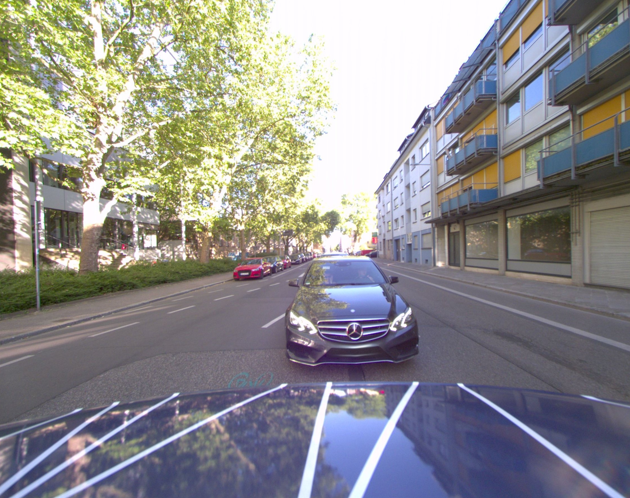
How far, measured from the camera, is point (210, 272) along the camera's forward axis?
61.1ft

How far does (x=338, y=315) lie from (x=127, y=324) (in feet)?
21.7

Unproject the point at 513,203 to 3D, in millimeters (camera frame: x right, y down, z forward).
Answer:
(9207, -2068, 11269)

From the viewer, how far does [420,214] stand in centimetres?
2426

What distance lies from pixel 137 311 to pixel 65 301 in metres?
2.28

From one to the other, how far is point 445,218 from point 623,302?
10.3m

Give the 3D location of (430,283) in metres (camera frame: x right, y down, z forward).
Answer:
(5.89, 1.75, 12.49)

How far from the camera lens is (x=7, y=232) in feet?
46.7

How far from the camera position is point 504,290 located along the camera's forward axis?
940 centimetres

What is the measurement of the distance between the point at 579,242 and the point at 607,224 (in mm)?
956

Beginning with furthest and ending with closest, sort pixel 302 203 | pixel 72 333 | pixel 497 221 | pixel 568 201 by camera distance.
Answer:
1. pixel 302 203
2. pixel 497 221
3. pixel 568 201
4. pixel 72 333

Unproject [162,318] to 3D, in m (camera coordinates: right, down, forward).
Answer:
(-4.28, 1.98, 7.50)

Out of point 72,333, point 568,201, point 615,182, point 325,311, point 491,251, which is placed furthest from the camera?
point 491,251

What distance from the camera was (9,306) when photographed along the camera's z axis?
24.7 ft

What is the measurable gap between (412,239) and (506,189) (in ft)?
49.5

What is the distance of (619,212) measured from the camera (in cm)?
720

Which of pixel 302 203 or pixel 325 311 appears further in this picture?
pixel 302 203

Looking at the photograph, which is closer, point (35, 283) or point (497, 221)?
point (35, 283)

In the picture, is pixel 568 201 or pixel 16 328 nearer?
pixel 16 328

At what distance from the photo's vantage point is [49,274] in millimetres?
10025

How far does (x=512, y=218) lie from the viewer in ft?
38.8

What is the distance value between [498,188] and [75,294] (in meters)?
18.7

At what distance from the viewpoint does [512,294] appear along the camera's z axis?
28.5ft
